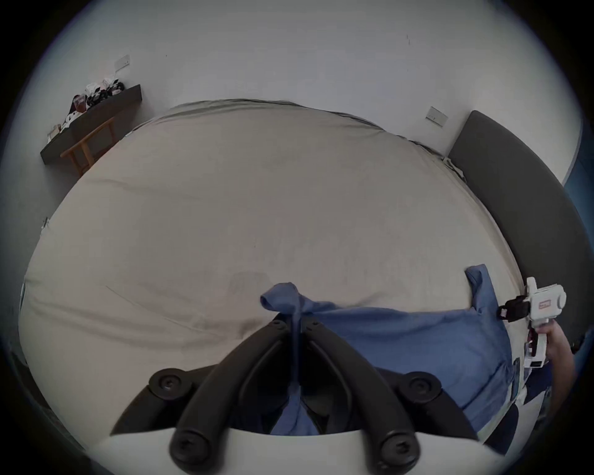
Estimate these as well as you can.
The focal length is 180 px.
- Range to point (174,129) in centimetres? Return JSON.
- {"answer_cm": 48.7}
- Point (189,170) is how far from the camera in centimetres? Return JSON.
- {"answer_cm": 34.1}
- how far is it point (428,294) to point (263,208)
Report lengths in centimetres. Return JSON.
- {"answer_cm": 33.7}
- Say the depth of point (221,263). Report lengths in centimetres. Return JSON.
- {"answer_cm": 22.9}
